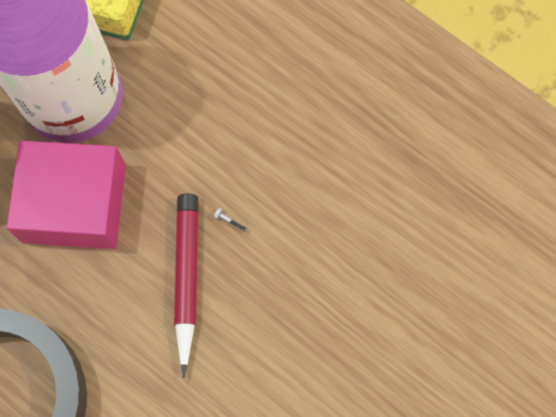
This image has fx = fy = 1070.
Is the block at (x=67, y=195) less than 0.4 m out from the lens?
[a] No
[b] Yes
a
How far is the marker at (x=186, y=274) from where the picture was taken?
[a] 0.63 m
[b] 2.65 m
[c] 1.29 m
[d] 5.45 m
a
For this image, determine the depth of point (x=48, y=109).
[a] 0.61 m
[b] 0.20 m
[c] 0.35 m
a
